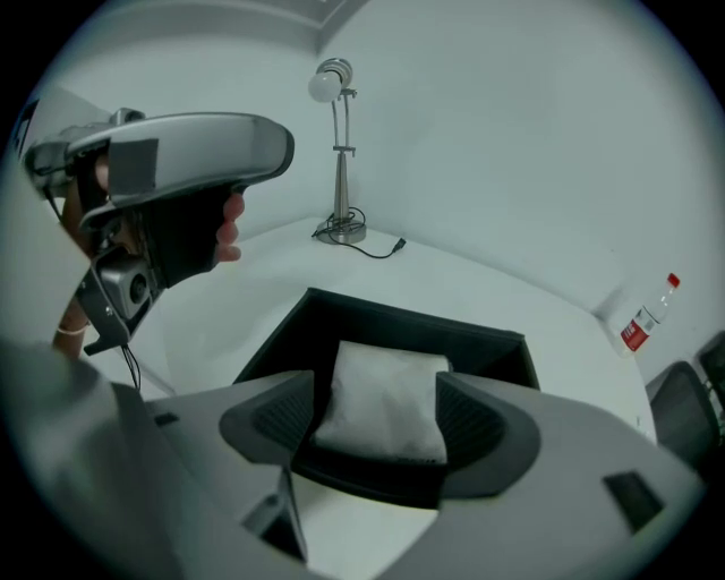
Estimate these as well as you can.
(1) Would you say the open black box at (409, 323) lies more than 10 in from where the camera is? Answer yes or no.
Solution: no
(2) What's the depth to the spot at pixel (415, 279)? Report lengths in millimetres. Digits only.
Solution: 342
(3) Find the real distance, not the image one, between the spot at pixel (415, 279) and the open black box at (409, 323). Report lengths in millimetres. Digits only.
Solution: 224
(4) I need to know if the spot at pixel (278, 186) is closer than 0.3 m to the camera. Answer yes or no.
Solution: no
